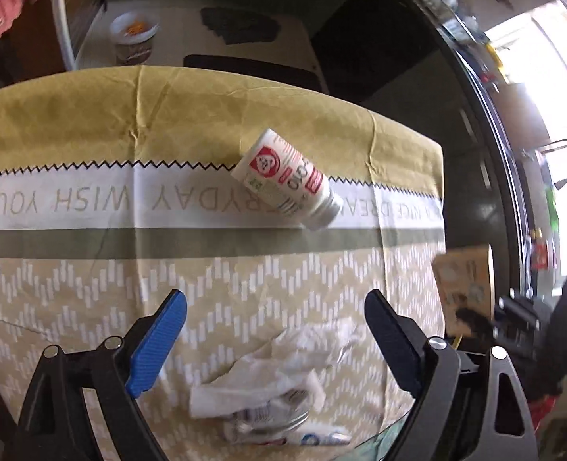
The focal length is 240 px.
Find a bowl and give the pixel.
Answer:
[134,31]

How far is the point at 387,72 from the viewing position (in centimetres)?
80.7

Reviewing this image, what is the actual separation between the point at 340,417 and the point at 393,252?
203 mm

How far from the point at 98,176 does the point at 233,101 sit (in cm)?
12.3

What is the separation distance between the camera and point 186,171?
17.4cm

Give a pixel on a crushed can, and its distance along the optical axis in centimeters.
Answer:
(272,425), 13.9 centimeters

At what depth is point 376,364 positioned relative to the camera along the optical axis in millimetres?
241

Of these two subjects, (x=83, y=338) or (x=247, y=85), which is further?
(x=247, y=85)

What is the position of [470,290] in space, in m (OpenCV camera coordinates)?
(0.168, 0.054, 0.166)

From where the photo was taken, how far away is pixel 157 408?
135 millimetres

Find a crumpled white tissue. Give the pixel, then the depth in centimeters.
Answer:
(268,373), 15.4 centimeters

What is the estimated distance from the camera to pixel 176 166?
6.71 inches

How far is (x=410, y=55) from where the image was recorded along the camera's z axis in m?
0.678

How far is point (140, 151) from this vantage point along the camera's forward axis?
15.8 cm

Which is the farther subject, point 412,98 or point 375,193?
point 412,98

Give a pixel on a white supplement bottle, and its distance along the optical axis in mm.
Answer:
(289, 181), 162 mm

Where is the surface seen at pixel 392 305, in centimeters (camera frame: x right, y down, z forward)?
(12.9, 8.8, 26.0)

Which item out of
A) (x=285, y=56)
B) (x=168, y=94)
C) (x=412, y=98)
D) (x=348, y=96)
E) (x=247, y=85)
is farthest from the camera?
(x=285, y=56)

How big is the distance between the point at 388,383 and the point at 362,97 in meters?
1.112

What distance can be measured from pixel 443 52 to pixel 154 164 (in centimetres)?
97.5

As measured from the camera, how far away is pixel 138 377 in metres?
0.060
